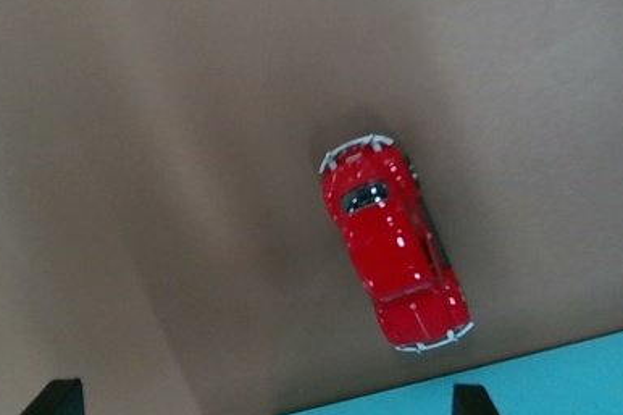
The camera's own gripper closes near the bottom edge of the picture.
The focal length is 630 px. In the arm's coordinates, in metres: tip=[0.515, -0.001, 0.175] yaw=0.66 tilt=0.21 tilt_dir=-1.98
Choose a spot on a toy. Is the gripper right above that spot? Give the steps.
Toy: pixel (370, 181)
Spot straight below the gripper: (345, 231)
Error right in the image ≈ 0.010 m
Error up in the image ≈ 0.025 m
Image right, in the arm's axes = (cos(yaw), sin(yaw)) = (cos(0.66), sin(0.66)) = (0.790, 0.613)
Image up, in the arm's axes = (-sin(yaw), cos(yaw)) = (-0.613, 0.790)
Move = error right * image right + error up * image up = 0.010 * (0.790, 0.613) + 0.025 * (-0.613, 0.790) = (-0.007, 0.026) m
New position = tip + move = (0.515, -0.001) + (-0.007, 0.026) = (0.508, 0.025) m
Length of the move = sqrt((-0.007)^2 + 0.026^2) = 0.027 m
Lined up (within 0.02 m)? 0.027 >= 0.02, so no
